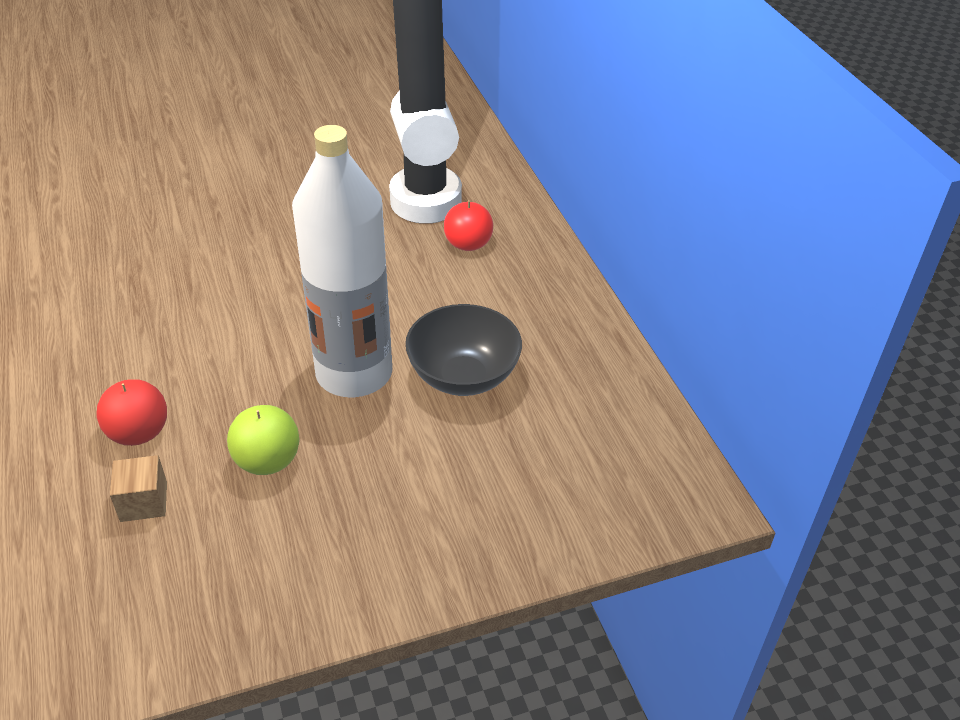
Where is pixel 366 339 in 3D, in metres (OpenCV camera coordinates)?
(-0.120, -0.022, 1.083)

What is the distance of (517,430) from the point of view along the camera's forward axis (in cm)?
110.6

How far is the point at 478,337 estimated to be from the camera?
1185 mm

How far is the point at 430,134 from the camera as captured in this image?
1.275 metres

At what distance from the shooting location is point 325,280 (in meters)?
1.020

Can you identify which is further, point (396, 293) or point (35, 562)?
point (396, 293)

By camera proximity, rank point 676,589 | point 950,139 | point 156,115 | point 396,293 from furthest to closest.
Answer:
point 950,139 → point 156,115 → point 676,589 → point 396,293

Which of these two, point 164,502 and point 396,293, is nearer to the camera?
point 164,502

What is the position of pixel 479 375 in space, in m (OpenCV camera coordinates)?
(-0.001, 0.018, 1.159)

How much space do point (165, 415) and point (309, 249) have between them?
0.800ft

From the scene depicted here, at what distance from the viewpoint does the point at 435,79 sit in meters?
1.240

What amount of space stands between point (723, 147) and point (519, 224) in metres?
0.405

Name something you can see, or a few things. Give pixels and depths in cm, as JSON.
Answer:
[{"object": "bowl", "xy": [463, 348], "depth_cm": 118.6}, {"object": "cube", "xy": [138, 488], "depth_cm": 98.6}]

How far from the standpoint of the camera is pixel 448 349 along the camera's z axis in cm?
118.3

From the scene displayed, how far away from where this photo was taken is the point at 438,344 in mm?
1179

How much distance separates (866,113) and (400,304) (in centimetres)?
61.6

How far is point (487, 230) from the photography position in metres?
1.295

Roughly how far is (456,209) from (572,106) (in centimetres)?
21.8
